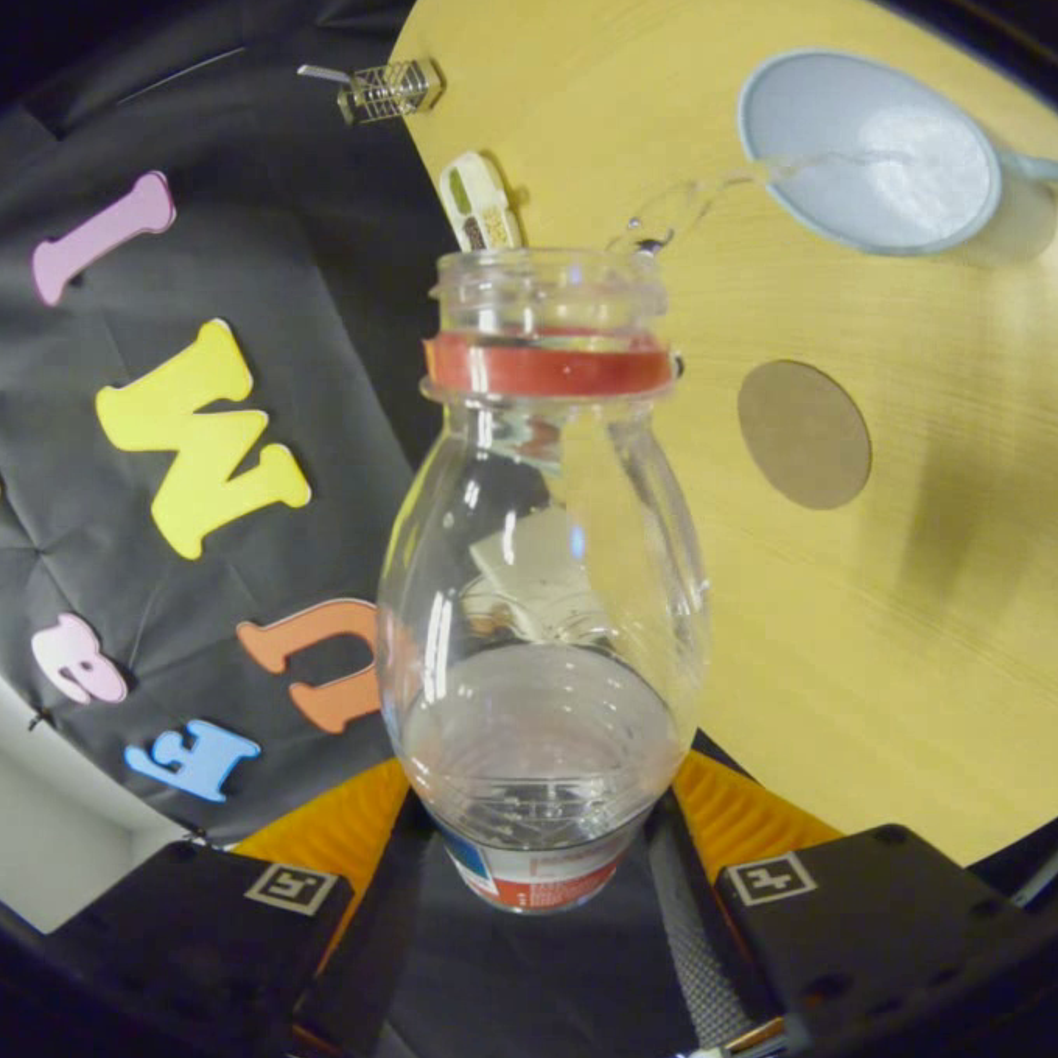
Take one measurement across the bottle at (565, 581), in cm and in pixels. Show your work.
Actual size ≈ 5.4 cm
Opposite edges: (381, 581), (704, 581)
Size in the image = 704 − 381 = 323 px
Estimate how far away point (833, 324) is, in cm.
18.8
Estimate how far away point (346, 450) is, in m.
0.701
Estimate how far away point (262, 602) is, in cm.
73.5
